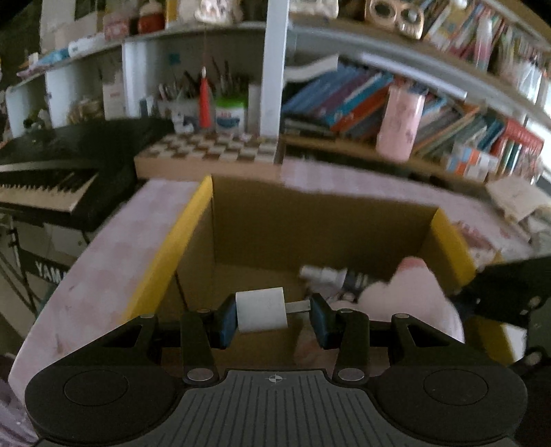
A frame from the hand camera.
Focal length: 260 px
1. How far off is the spot at x=147, y=238 from whoever took this picture?
32.5 centimeters
2. between the spot at x=430, y=124 and the spot at x=411, y=205 which is further from camera
the spot at x=430, y=124
3. Between the spot at x=424, y=137 and the spot at x=86, y=92, what's the distance?
119.4 centimeters
